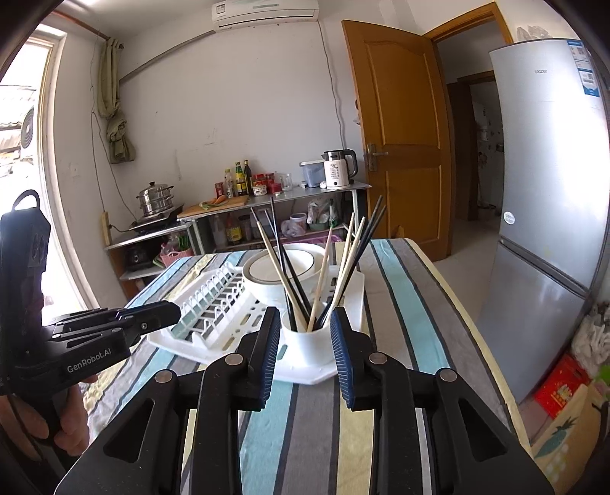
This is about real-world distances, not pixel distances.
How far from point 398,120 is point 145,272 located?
2.04 meters

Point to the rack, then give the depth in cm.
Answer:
[213,346], 33.2 cm

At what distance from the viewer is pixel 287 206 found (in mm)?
1789

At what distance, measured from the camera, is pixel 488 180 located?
2500 mm

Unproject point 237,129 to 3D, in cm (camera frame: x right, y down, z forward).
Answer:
(-48.9, -94.5, 152.3)

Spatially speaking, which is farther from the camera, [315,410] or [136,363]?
[136,363]

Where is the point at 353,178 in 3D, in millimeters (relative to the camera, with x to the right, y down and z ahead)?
(350, -534, 1542)

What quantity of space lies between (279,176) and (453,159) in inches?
55.68

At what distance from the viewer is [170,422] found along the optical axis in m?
0.05

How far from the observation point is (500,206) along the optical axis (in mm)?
2456

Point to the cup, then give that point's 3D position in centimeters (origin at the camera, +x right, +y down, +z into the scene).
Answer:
(306,342), at (0.4, 10.0, 25.9)

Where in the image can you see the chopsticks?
(323, 266)

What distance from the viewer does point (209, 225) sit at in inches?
62.36

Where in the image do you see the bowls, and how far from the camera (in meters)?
[265,290], 0.353 meters

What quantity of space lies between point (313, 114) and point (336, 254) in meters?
1.44

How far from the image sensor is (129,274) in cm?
137.1

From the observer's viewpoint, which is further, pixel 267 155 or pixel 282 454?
pixel 267 155

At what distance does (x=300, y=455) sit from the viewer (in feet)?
0.57

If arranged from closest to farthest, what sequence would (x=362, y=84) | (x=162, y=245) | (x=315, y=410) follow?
(x=315, y=410) → (x=362, y=84) → (x=162, y=245)

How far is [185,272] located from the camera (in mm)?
618

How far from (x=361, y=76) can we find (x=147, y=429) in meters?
1.70
